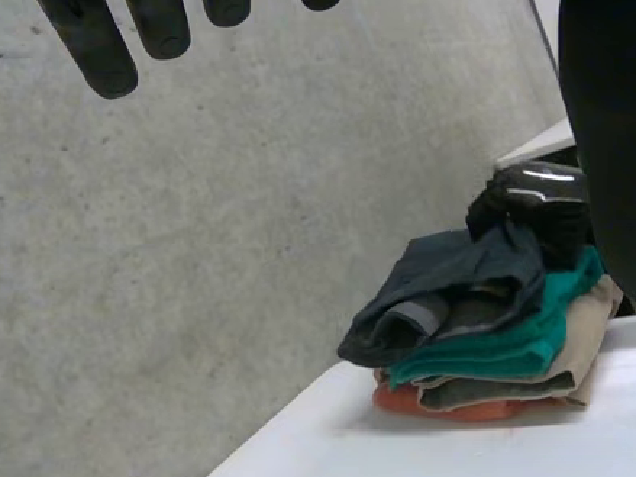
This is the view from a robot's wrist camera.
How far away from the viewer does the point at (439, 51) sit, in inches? roughly 62.8 inches
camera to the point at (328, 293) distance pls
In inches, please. roughly 39.3 inches
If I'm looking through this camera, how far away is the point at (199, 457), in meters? roughly 0.733 meters
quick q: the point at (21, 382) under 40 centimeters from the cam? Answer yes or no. no
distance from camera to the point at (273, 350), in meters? roughly 0.872 meters
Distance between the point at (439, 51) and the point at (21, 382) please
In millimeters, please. roughly 1373 millimeters
